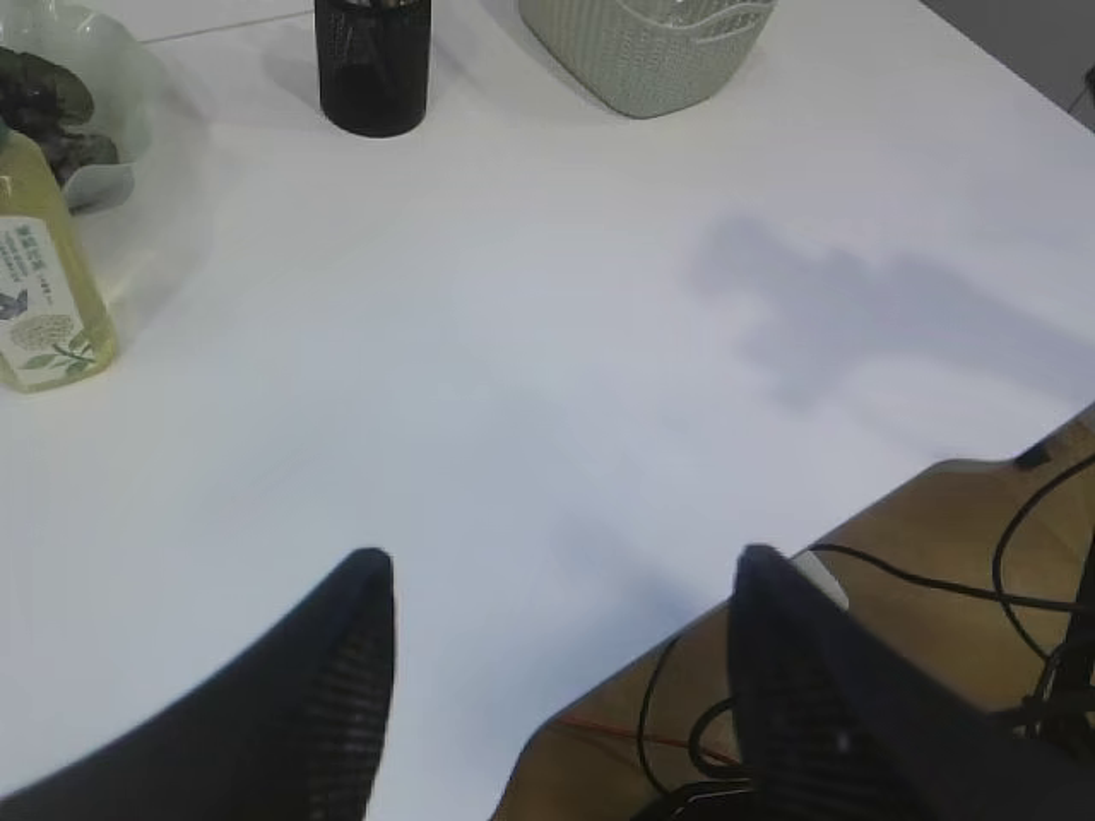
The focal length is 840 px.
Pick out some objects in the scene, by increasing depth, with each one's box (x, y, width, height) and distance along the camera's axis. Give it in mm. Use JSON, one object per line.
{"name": "yellow liquid bottle", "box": [0, 121, 116, 271], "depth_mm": 430}
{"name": "dark brown object", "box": [0, 48, 120, 138], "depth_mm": 520}
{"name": "clear plastic bowl", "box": [0, 0, 159, 210], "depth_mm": 566}
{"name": "black mesh pen holder", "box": [315, 0, 116, 137], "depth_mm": 570}
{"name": "gray plastic basket", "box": [520, 0, 255, 118], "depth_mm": 637}

